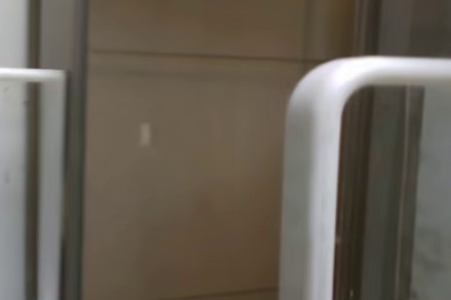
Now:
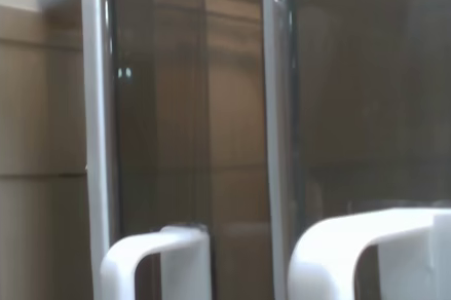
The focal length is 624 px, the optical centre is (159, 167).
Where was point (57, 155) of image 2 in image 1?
[357, 44]
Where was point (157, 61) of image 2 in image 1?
out of view
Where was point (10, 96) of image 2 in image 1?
out of view
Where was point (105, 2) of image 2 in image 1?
out of view
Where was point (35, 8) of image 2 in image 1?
out of view
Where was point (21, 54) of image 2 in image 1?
out of view
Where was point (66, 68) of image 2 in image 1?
out of view
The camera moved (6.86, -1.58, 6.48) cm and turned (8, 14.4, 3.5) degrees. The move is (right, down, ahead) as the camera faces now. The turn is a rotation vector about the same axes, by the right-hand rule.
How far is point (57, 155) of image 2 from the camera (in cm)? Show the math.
Same point in image 1: (357, 44)
Lens distortion: small
Without the rotation = (357, 44) rotated by (-8, -14.4, -3.5) degrees = (187, 130)
Parallax in x = 187 - 57 = 130 px
Pixels from centre = 187 - 159 = 28 px
Depth = (focal length * move right - pixels from centre * move ahead) / parallax = (624 * 6.86 - 28 * 6.48) / 130 = (4280.64 - 181.44) / 130 = 4099.2 / 130 = 31.5 cm
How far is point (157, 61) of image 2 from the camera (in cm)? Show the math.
Same point in image 1: out of view, so can't triangulate
Depth ~ 22.0 cm
